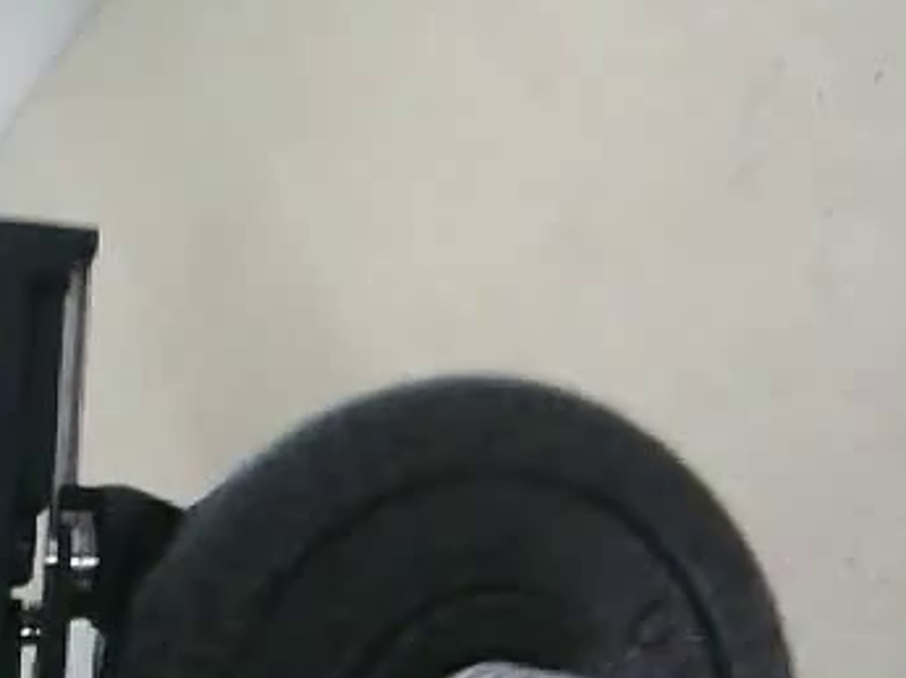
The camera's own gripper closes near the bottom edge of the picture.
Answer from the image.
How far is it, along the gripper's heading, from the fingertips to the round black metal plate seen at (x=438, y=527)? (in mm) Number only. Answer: 14
